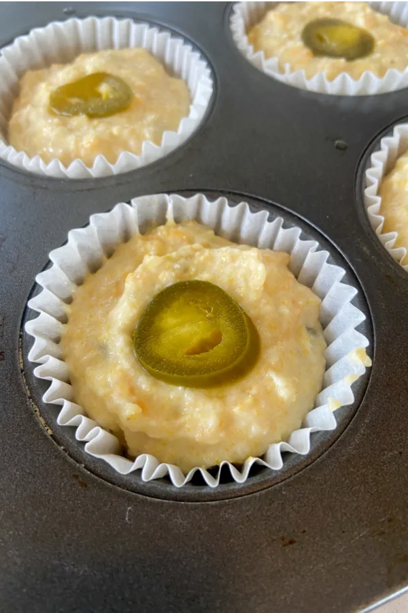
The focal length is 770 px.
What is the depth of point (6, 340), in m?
0.154
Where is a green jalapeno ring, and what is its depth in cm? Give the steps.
Pixel: (196, 336)
Edges: (137, 325), (258, 348)
Size in pixels = sqrt((258 - 137)**2 + (348 - 325)**2) = 123 px
Physical size ~ 2.4 cm
Distance from the camera = focal length * physical size / size in pixels = 770 * 2.4 / 123 = 15.0 cm
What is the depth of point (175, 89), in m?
0.204
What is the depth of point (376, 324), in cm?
15.5
